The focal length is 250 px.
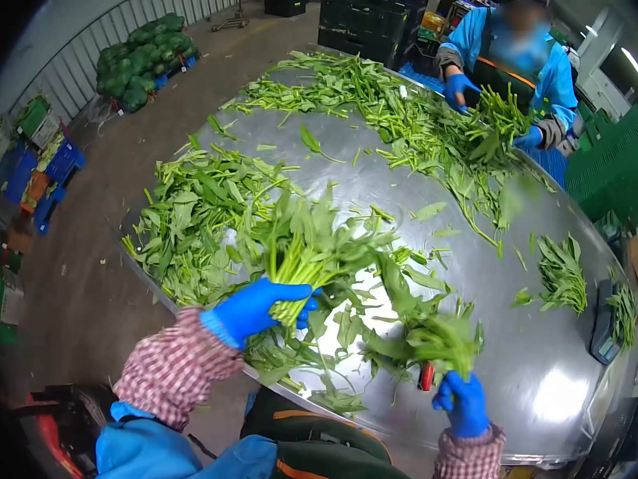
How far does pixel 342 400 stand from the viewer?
17.29 inches

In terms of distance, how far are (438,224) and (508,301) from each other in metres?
0.328

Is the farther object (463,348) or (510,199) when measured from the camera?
(510,199)

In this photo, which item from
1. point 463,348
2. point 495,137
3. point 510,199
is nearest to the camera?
point 463,348

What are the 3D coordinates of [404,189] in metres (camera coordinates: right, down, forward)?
(0.233, -0.138, 0.637)

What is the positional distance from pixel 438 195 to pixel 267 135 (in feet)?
1.793

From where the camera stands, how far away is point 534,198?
0.667 meters

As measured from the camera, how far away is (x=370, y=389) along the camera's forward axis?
463 mm

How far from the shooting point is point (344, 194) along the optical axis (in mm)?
622

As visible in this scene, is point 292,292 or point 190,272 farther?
point 190,272

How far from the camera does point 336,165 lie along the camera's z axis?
656mm

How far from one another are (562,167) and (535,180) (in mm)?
2565

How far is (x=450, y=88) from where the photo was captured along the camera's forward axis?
0.562 m

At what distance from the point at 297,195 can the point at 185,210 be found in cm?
28.1

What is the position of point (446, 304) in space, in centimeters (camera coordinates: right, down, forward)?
(31.5, 16.3, 53.3)

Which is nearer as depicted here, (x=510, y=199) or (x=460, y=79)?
(x=460, y=79)

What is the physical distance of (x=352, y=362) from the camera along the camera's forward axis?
1.573ft

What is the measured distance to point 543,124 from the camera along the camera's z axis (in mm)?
468

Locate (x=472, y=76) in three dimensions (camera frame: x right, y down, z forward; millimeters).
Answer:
(572, -629, 641)

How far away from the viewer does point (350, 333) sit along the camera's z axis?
1.626 feet

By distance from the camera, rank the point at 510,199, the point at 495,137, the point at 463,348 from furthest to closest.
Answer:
the point at 510,199, the point at 495,137, the point at 463,348

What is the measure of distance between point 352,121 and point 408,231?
40.2 cm

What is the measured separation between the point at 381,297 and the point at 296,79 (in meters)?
0.823
